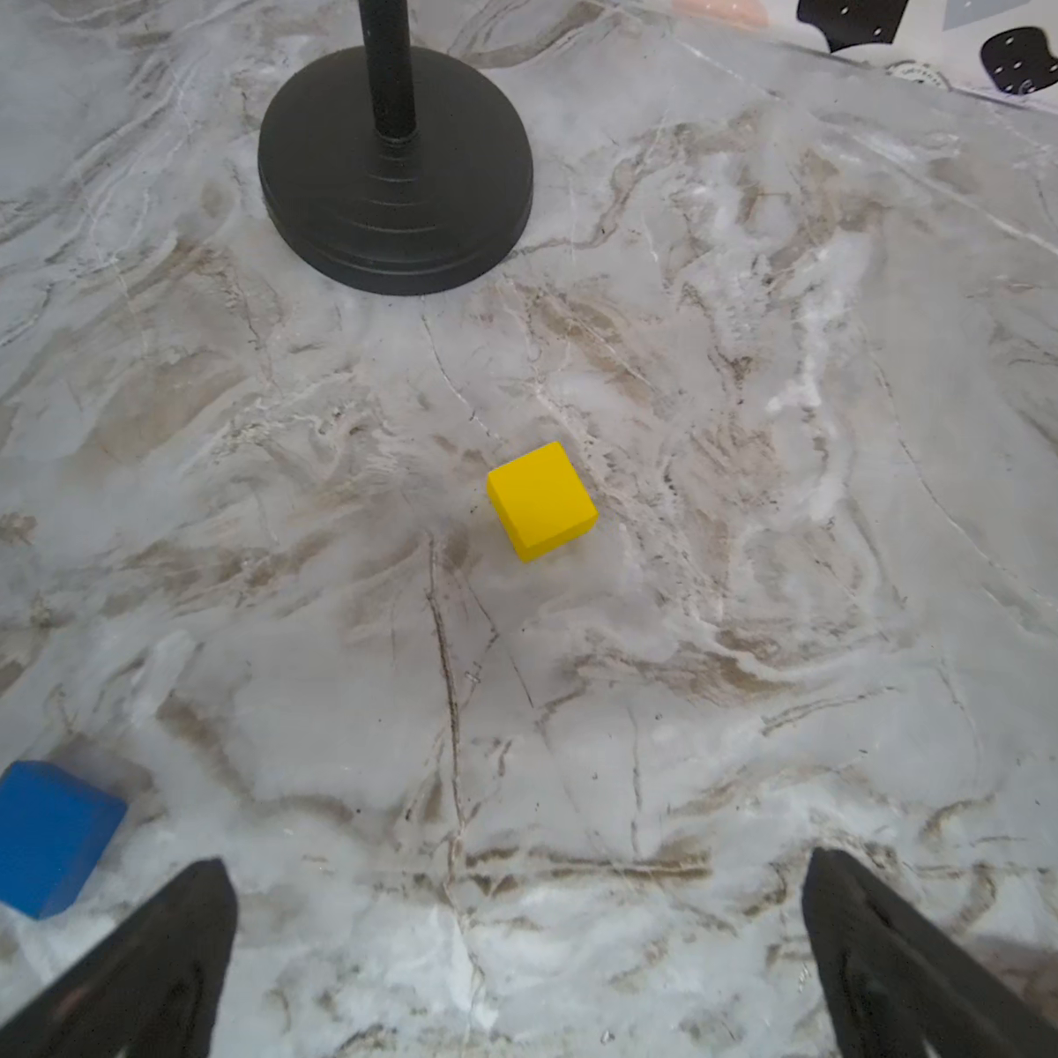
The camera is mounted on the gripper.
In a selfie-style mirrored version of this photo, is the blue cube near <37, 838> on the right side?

yes

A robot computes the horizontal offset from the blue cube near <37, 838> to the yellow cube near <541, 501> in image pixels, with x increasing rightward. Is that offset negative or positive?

positive

